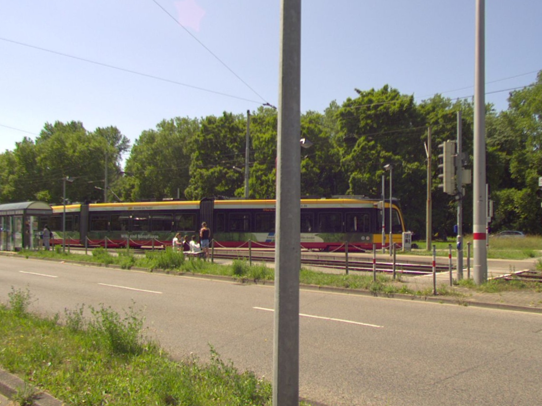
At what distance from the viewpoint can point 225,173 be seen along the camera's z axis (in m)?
55.9

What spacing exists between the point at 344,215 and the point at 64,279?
58.4 feet

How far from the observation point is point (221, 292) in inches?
486

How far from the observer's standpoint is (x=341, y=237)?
29.1 m

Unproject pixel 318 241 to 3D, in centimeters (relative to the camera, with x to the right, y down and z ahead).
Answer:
(300, 235, 2953)

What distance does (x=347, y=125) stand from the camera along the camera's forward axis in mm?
49823

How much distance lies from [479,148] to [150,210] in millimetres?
35882

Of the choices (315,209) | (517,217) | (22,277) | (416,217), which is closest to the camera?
(22,277)

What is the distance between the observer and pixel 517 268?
11.0 metres

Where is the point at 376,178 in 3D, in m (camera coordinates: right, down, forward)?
(10.20, -2.34, 45.55)

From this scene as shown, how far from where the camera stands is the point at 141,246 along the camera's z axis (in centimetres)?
3415

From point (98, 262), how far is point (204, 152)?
38.5 m

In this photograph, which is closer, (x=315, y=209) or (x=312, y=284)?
(x=312, y=284)

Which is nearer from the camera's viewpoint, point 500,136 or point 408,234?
point 408,234

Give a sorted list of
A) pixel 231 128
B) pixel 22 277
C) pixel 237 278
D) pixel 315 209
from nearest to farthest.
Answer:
pixel 237 278
pixel 22 277
pixel 315 209
pixel 231 128

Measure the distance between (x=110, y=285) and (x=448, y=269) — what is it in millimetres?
12755

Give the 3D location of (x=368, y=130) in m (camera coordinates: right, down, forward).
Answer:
(10.09, -7.26, 48.97)

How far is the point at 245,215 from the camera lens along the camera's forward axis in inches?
1216

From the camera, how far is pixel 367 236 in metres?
28.7

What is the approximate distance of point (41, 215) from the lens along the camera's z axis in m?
29.2

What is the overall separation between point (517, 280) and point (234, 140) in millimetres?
49491

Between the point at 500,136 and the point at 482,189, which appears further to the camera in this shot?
the point at 500,136

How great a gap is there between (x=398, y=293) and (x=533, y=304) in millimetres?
2937
